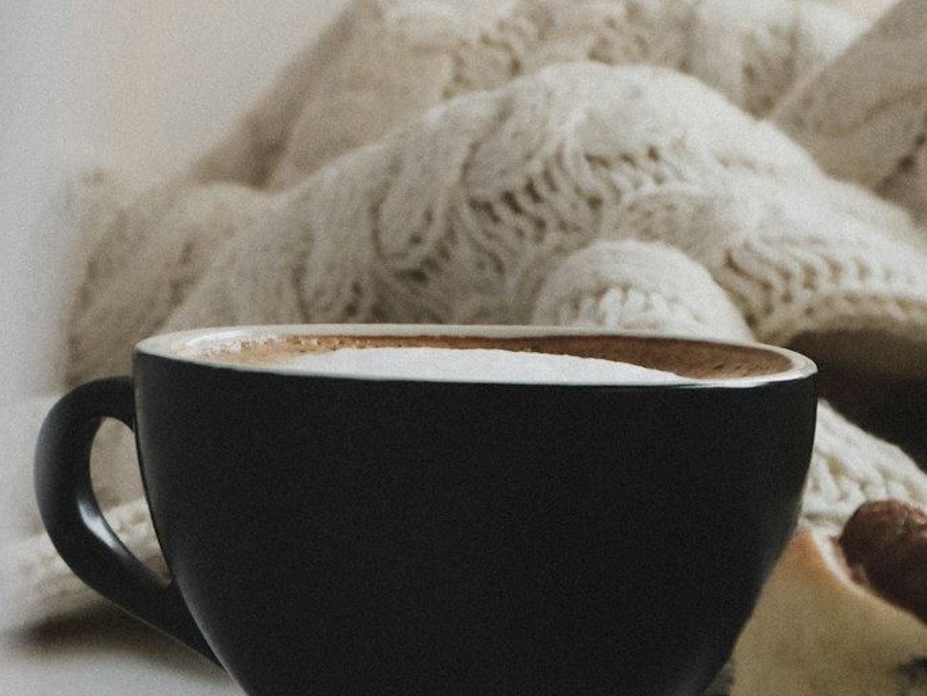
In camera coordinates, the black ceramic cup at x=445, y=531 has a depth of 45.0 centimetres.
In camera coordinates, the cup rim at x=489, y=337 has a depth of 52.1 centimetres.
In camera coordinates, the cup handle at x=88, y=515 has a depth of 50.5 centimetres.
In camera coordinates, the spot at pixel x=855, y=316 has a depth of 59.9 centimetres.
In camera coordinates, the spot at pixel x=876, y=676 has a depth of 40.1 centimetres.
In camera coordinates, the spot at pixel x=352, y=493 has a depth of 45.1 centimetres.
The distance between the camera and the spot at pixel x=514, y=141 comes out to 65.4 centimetres.
